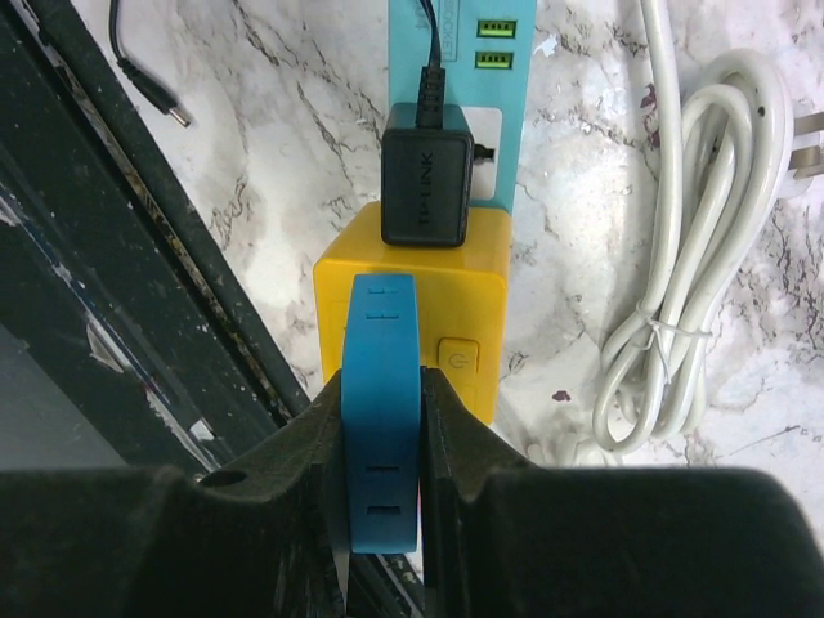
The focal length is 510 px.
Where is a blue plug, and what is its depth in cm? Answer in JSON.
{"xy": [381, 322], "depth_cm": 11.9}
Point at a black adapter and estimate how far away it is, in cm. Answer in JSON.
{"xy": [425, 187], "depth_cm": 14.5}
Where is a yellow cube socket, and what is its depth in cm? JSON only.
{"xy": [470, 278], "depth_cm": 14.8}
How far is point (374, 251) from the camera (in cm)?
15.7
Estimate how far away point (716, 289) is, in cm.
19.2
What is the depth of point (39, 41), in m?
0.219
